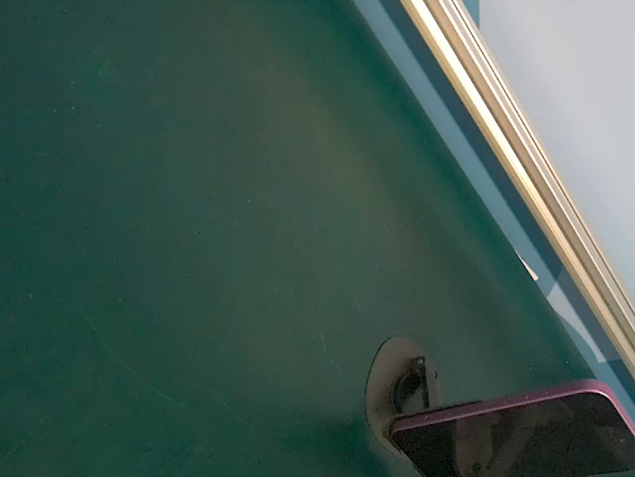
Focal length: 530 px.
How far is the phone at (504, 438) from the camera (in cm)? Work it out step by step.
Real size ≈ 14.4 cm
Edge pixels: (403, 452), (630, 423)
Size in the image = √((630 − 403)² + (452 − 423)²) = 229 px
Distance from the camera = focal length × real size / size in the image = 530 × 14.4 / 229 = 33.3 cm
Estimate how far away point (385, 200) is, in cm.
44.6
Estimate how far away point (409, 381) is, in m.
0.412
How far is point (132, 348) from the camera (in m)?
0.281
